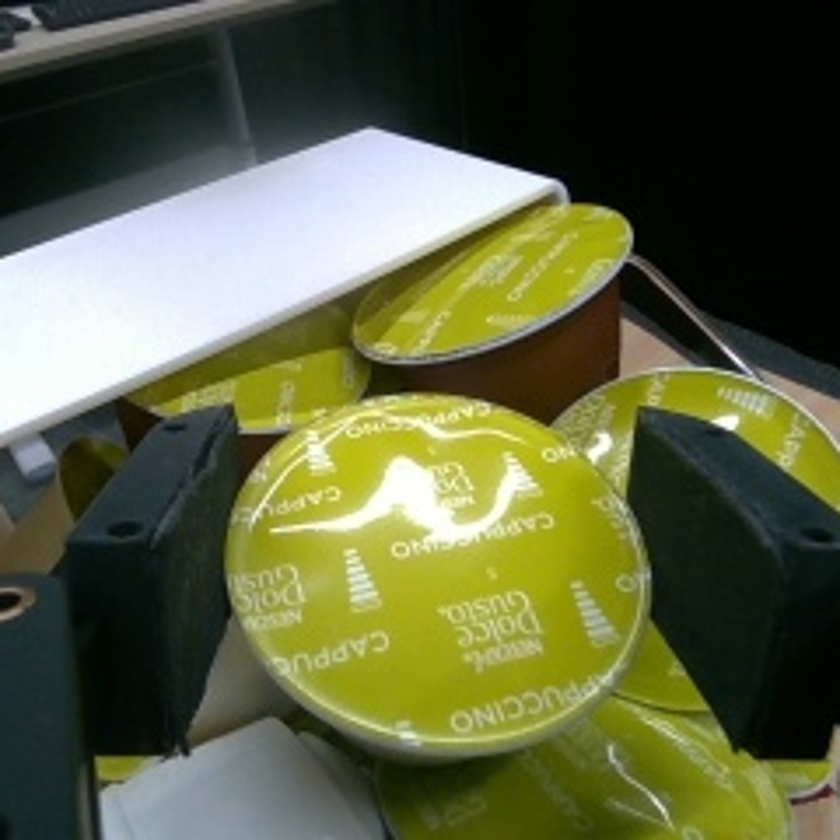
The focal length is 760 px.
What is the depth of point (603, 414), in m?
0.128
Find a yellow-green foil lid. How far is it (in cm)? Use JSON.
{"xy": [481, 292], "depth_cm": 13.1}
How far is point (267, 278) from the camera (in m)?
0.137
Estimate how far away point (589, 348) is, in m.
0.126
